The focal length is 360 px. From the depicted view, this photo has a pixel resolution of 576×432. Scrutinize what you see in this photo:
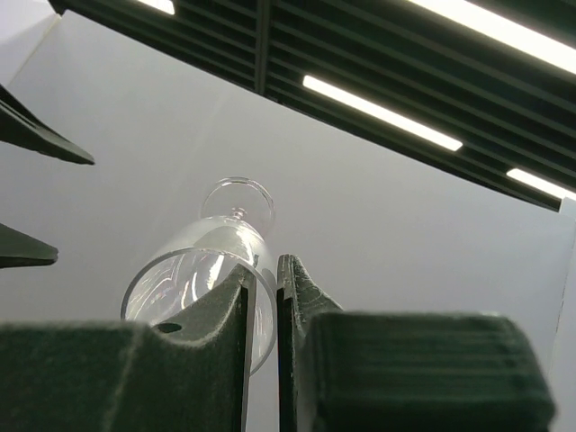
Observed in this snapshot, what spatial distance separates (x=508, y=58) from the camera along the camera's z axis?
1710mm

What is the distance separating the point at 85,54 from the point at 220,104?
298mm

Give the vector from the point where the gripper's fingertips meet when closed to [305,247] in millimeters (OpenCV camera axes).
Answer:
(42, 40, 556)

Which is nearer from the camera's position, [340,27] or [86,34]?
[86,34]

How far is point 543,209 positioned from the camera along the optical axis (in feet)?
2.558

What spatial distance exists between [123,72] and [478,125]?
2175 mm

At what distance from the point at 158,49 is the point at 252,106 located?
2.395 metres

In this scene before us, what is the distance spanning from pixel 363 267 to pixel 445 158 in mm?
2277

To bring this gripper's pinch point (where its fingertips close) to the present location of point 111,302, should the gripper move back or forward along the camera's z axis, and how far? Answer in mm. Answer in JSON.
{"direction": "forward", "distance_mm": 485}

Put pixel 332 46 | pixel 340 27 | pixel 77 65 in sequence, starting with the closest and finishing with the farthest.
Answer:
pixel 77 65
pixel 340 27
pixel 332 46

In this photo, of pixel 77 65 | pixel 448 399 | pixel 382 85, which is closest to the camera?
pixel 448 399

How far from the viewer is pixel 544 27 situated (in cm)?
151.2

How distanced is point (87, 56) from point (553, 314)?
1104 mm

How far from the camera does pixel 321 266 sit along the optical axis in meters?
0.700

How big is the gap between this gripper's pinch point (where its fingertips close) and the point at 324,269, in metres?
0.561

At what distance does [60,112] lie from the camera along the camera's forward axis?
700mm

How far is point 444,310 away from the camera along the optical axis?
70.2cm

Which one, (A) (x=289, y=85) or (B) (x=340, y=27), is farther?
(A) (x=289, y=85)

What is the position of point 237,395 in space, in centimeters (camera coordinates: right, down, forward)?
(-1.2, 4.1, 8.1)

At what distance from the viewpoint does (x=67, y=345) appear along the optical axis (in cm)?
3.1

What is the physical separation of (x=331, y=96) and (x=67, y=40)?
77.74 inches

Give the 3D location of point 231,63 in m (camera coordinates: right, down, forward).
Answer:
(-0.416, -1.139, 2.576)

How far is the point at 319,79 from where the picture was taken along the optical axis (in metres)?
2.395

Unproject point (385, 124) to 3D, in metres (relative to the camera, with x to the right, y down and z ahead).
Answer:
(0.703, -0.687, 2.562)

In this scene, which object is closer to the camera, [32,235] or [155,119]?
[32,235]

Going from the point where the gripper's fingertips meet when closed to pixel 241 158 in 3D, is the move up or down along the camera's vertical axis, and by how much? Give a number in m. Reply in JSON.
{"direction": "up", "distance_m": 0.143}

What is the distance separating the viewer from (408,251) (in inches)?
28.62
